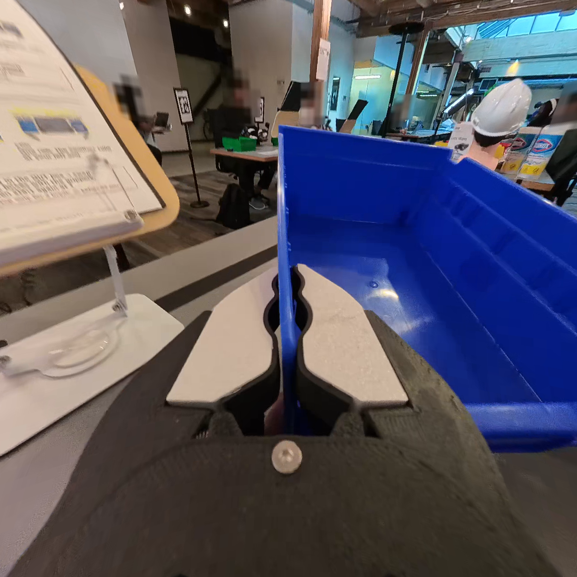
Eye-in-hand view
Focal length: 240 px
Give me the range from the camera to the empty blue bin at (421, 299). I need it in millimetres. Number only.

245

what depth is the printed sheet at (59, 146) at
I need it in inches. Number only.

10.2

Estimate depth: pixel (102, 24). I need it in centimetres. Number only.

307.8

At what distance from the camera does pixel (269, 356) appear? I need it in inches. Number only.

3.0

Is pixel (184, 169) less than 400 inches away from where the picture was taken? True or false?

True

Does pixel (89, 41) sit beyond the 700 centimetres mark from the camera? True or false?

False

